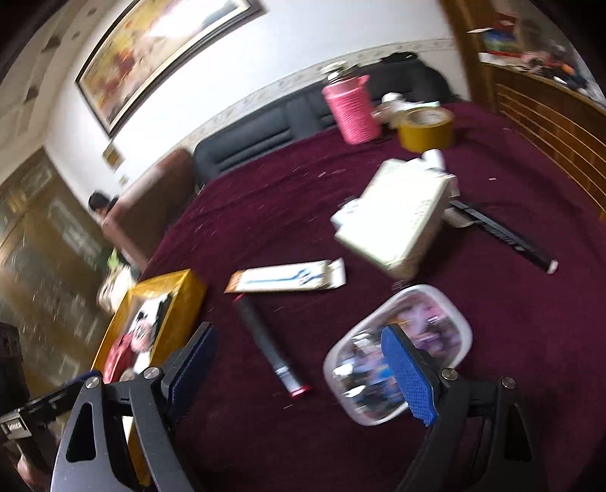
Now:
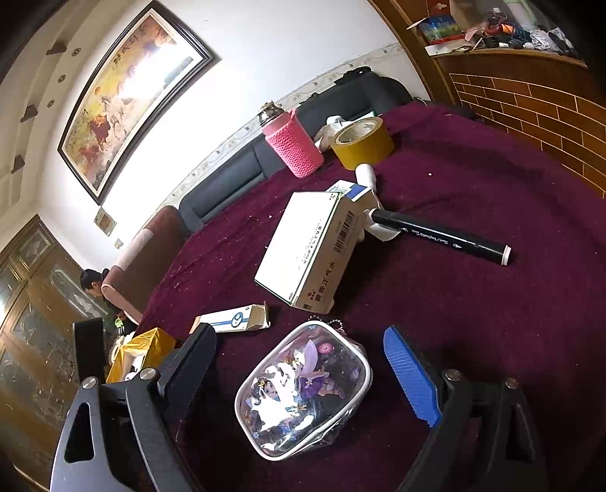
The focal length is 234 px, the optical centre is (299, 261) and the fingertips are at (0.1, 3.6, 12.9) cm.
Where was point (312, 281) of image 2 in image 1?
[417, 247]
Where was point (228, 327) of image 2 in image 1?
[291, 284]
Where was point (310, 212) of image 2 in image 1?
[415, 182]
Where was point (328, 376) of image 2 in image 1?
[437, 338]
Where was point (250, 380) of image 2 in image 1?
[348, 337]
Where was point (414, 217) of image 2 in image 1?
[481, 213]
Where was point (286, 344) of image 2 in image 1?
[392, 306]
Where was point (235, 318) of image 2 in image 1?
[299, 274]
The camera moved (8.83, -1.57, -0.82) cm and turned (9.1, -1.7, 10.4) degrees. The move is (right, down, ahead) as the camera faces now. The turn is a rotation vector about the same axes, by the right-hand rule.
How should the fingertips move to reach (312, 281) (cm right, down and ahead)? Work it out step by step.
Match in image 1: (417, 247)
Lens distortion: too large to triangulate
Estimated depth: about 18.5 cm
Right of the camera = (x - centre x) * depth / focal length = (312 - 299) * 18.5 / 234 = 1.0 cm
Down from the camera = (y - centre y) * depth / focal length = (281 - 261) * 18.5 / 234 = 1.6 cm
From the fingertips = (right, down, depth) - fingertips = (1.0, 1.6, 18.5) - (0.1, 3.6, 12.9) = (0.9, -2.0, 5.6) cm
Between the fingers? no
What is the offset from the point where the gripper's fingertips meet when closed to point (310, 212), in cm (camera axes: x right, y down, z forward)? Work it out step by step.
Match in image 1: (415, 182)
Lens distortion: too large to triangulate
Estimated depth: about 20.2 cm
Right of the camera = (x - centre x) * depth / focal length = (310 - 299) * 20.2 / 234 = 0.9 cm
Down from the camera = (y - centre y) * depth / focal length = (212 - 261) * 20.2 / 234 = -4.2 cm
From the fingertips = (right, down, depth) - fingertips = (0.9, -4.2, 20.2) - (0.1, 3.6, 12.9) = (0.8, -7.8, 7.3) cm
Between the fingers? no
